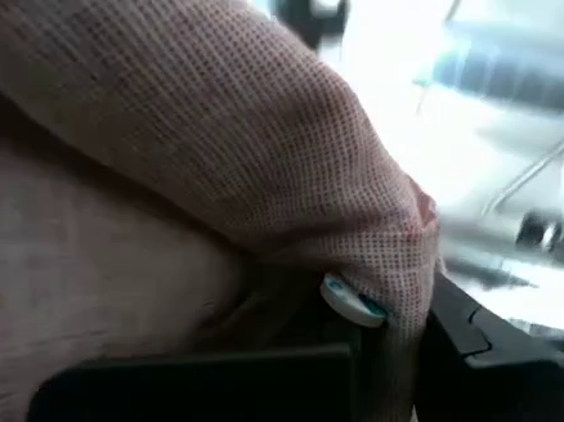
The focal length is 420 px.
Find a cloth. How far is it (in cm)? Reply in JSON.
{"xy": [138, 61], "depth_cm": 6.4}
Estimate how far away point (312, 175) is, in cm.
7.4
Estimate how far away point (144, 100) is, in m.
0.067
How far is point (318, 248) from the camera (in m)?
0.079
